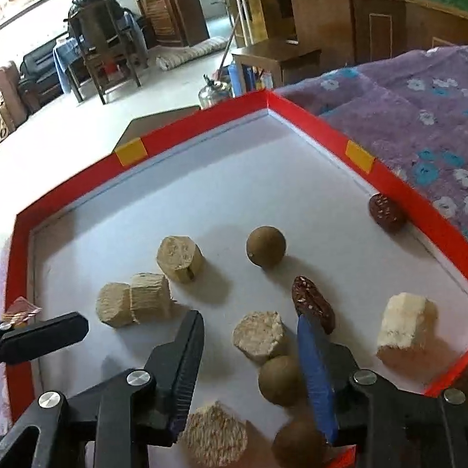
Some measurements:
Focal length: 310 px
**Test: the pale round chunk seen at (x=260, y=336) width greater than 48mm?**
No

